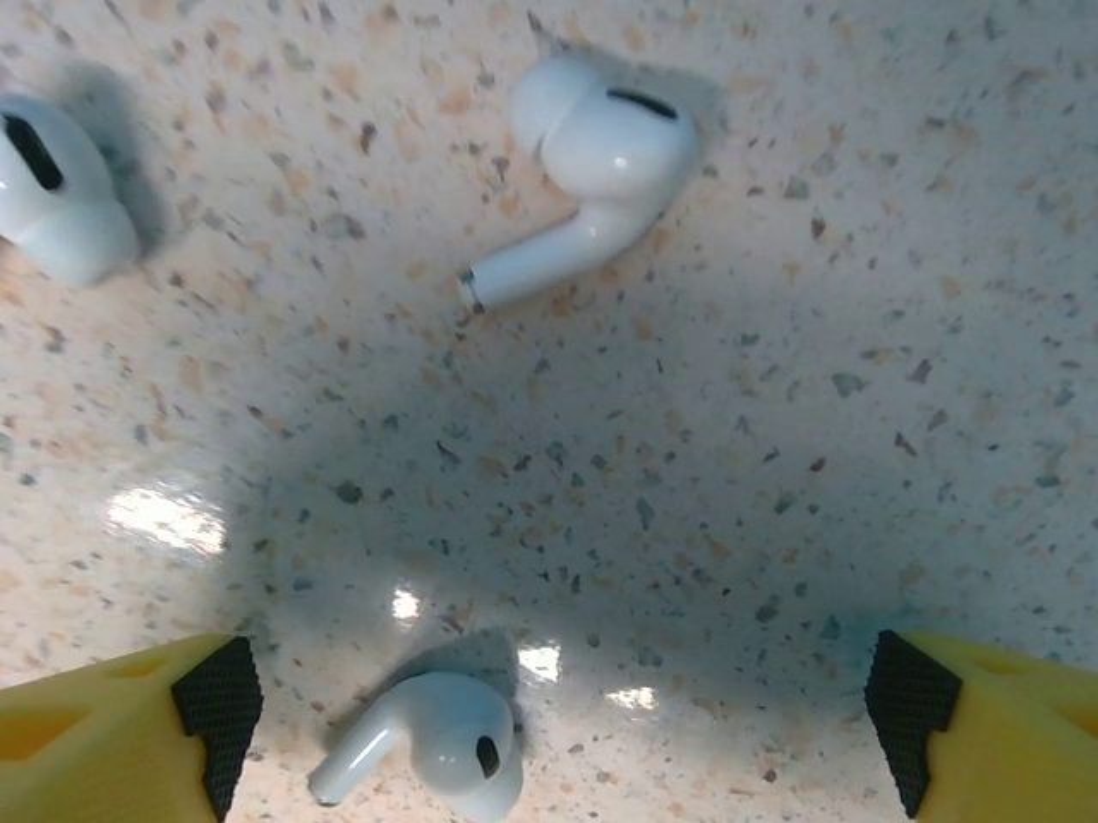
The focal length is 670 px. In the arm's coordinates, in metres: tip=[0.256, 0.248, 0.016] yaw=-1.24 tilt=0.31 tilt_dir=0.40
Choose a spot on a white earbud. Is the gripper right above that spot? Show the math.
White earbud: pixel (429, 746)
Going straight down, the gripper lands at: (562, 646)
Error right in the picture ≈ -0.018 m
Error up in the picture ≈ -0.010 m
Picture right, in the arm's axes = (cos(yaw), sin(yaw)) = (cos(-1.24), sin(-1.24)) = (0.325, -0.946)
Picture up, in the arm's axes = (-sin(yaw), cos(yaw)) = (0.946, 0.325)
Move = error right × picture right + error up × picture up = -0.018 × (0.325, -0.946) + (-0.010) × (0.946, 0.325) = (-0.015, 0.014) m
Goal = tip + move = (0.256, 0.248) + (-0.015, 0.014) = (0.241, 0.262) m
Distance to move = √((-0.015)² + 0.014²) = 0.021 m
Lined up (within 0.02 m)? 0.021 ≥ 0.02, so no
